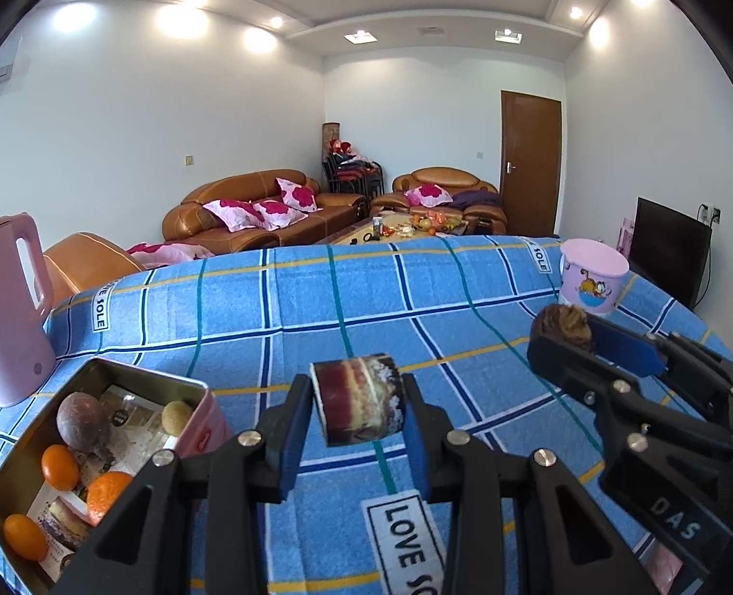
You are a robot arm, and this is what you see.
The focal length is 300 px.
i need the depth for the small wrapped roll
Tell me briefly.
Somewhere near 4 inches.

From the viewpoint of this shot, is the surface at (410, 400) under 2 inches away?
no

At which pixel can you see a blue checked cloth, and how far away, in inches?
(363, 295), 13 inches

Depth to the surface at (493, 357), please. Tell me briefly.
The camera is 10 inches from the surface at (493, 357).

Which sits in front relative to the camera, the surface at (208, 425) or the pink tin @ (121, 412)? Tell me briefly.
The closer one is the surface at (208, 425).

